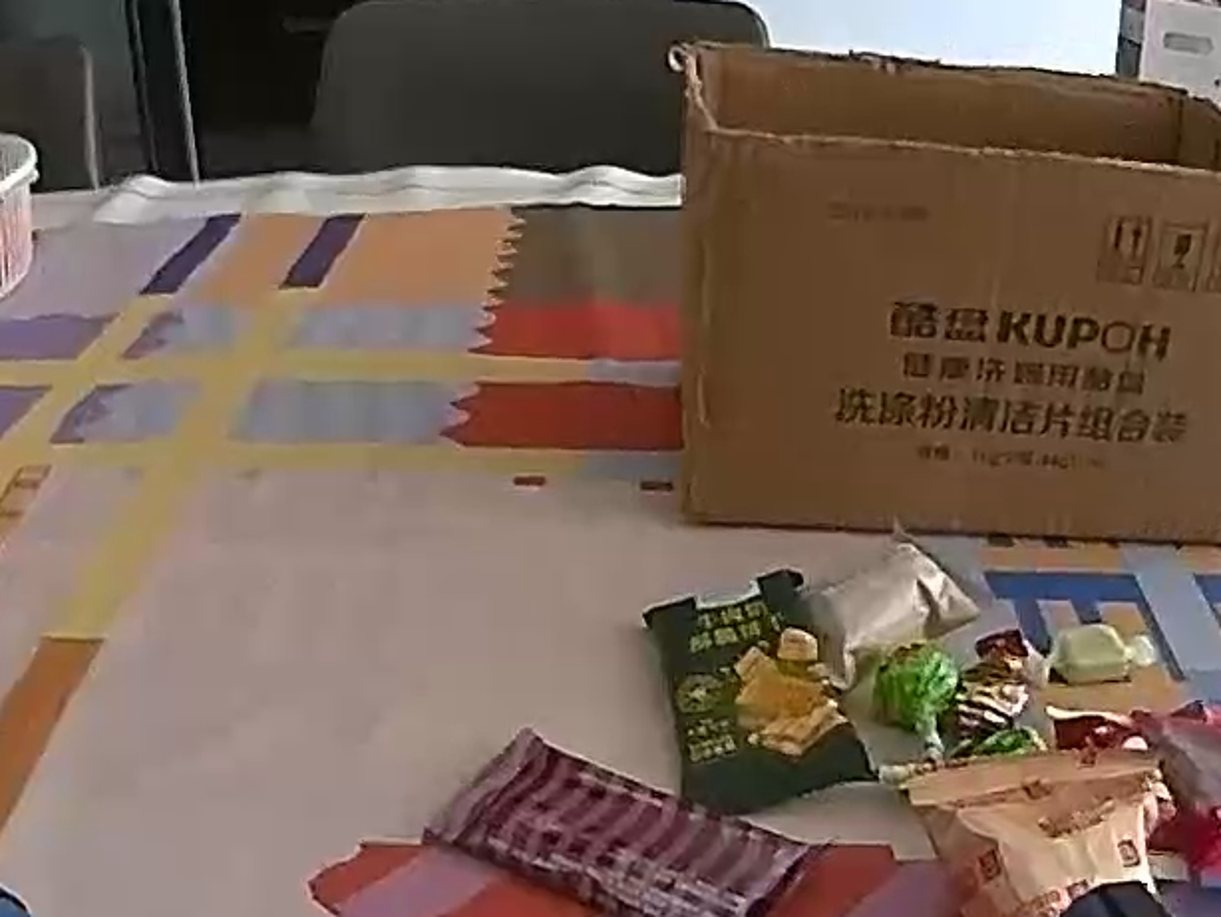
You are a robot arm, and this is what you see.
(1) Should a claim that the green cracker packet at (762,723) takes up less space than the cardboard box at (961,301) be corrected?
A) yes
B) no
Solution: B)
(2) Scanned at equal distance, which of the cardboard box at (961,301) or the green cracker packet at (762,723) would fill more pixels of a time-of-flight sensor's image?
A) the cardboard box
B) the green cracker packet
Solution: A)
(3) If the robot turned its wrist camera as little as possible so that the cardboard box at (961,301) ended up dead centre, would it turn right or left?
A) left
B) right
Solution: B)
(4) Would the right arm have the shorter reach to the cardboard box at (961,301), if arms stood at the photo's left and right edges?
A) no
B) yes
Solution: B)
